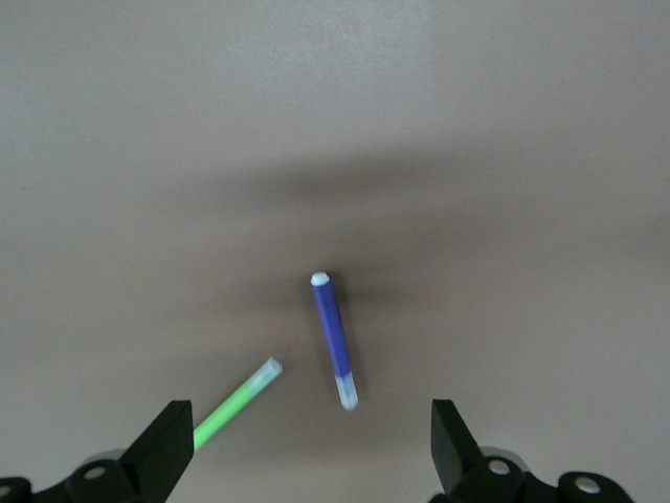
measured depth of the surface at (258, 103) (centimetres) = 28.5
nearest pick (the surface at (386, 177), the surface at (95, 387)) = surface at (386, 177)
the surface at (146, 57) z-depth (centimetres) = 27.5
3D distance between the surface at (146, 57) and the surface at (471, 374) (centimetres) = 36.3
